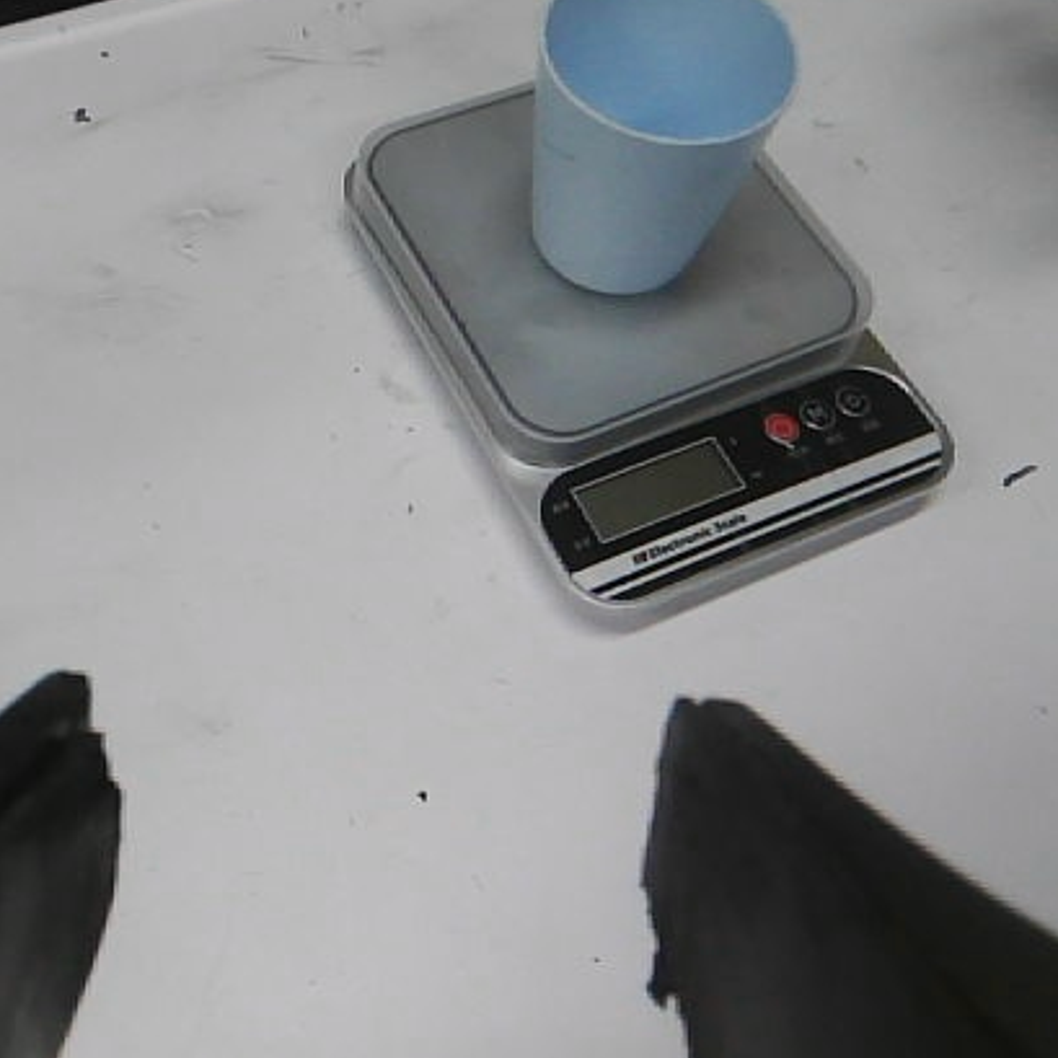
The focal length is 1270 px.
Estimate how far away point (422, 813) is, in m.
0.369
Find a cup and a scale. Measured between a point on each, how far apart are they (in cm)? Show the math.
Cup: at (663, 76), depth: about 40.2 cm
Scale: at (694, 435), depth: about 41.7 cm
Offset across the image: about 11.4 cm
Depth offset = 41.7 - 40.2 = 1.5 cm
Straight-line distance = sqrt(offset across the image^2 + depth offset^2) = sqrt(11.4^2 + 1.5^2) = 11.5 cm
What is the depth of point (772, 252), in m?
0.441
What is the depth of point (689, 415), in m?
0.416
